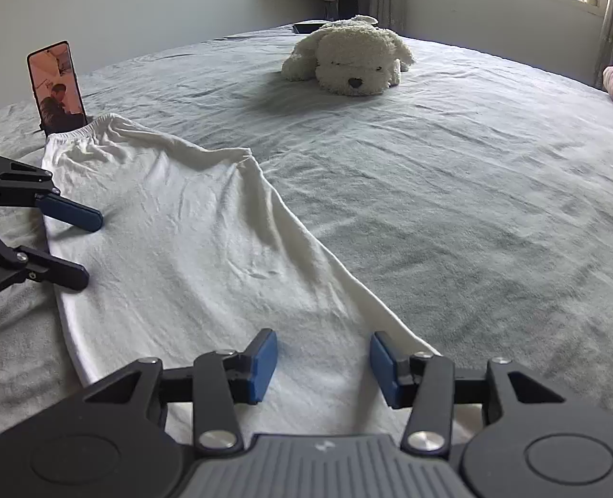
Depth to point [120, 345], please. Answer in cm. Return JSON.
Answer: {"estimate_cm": 16.2}
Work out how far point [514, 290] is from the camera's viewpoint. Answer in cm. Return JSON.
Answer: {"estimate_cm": 18.8}
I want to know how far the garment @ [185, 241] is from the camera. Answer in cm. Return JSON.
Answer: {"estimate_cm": 22.5}
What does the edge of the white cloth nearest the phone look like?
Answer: Gathered and ruffled, like an elastic band
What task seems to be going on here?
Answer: Handling or folding a white garment
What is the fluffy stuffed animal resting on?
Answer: The fluffy stuffed animal is resting on a grey sheet.
